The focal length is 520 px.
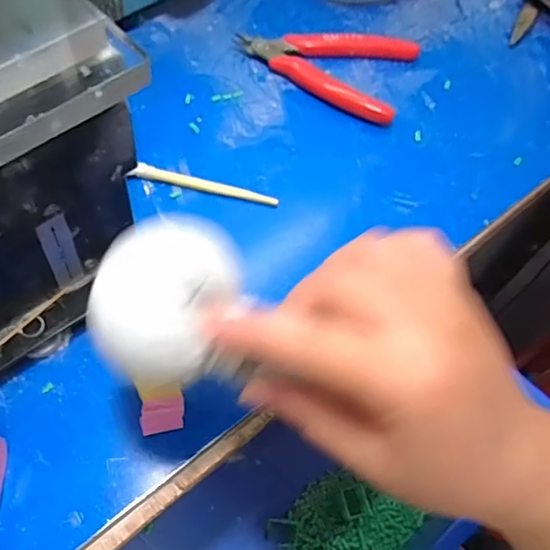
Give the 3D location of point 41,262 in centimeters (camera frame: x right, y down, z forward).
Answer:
(-11.4, -0.5, 24.9)

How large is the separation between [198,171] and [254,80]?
9.1 centimetres

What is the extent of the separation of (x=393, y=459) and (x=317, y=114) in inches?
10.38

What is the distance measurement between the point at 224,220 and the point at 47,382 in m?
0.14

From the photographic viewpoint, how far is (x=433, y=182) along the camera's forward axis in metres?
0.36

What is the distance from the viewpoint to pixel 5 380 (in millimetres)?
260

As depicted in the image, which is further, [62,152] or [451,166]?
[451,166]

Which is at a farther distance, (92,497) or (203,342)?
(92,497)

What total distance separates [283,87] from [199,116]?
0.06 metres

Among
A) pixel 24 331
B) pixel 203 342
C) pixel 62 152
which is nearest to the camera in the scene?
pixel 203 342

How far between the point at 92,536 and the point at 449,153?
12.56 inches

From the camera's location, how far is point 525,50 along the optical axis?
0.44 m

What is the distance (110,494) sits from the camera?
232 millimetres

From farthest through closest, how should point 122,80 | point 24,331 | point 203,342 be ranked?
point 24,331 → point 203,342 → point 122,80

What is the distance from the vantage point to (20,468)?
23.3cm

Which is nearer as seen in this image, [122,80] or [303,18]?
[122,80]

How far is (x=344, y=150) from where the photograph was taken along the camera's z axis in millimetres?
371

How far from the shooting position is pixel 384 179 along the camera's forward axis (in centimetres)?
36.0

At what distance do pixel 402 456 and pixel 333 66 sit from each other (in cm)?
30.7

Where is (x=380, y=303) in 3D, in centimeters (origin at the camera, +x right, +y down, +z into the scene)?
(3.6, 1.2, 19.4)

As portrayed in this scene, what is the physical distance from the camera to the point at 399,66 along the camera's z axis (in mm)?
421

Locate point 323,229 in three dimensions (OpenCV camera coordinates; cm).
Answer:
(2.7, -2.3, 33.3)

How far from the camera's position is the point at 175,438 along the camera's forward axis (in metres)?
0.25
